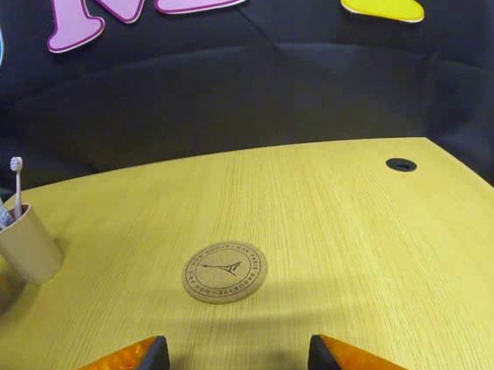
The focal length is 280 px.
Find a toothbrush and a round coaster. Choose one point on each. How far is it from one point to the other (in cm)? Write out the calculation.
Toothbrush: at (17, 159), depth ≈ 29.5 cm
Round coaster: at (226, 268), depth ≈ 29.8 cm
Gap in the image plane ≈ 32.5 cm
Depth gap = 29.8 - 29.5 = 0.3 cm
Distance = √(gap in the image plane² + depth gap²) = √(32.5² + 0.3²) = 32.5 cm
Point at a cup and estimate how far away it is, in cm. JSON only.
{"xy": [24, 244], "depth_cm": 28.9}
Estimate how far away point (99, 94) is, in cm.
44.1
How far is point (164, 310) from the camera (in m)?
0.263
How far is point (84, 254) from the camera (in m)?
0.367
